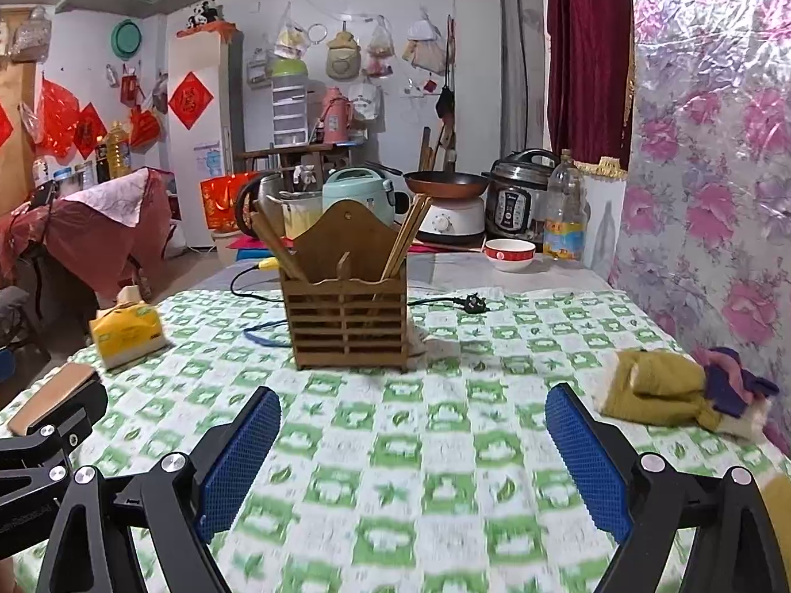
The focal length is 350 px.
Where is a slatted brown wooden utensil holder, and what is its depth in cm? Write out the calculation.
Location: (347, 319)
Opposite edges: (342, 202), (345, 366)
Size in pixels = sqrt((345 - 342)^2 + (366 - 202)^2) = 164 px
Real size: about 20.1 cm
Depth = focal length * real size / size in pixels = 350 * 20.1 / 164 = 42.9 cm
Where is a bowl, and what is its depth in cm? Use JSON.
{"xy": [510, 254], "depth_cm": 76.9}
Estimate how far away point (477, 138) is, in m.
2.180
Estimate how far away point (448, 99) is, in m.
2.164
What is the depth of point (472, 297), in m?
0.580
